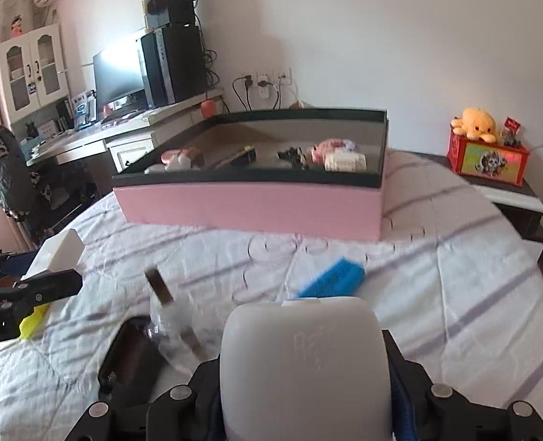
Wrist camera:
pixel (429, 105) range from camera	107.5 cm.
the white gadget at (306, 371) range from camera	6.9 cm.
pixel (245, 216) range from camera	25.2 cm.
pixel (228, 267) range from camera	22.1 cm.
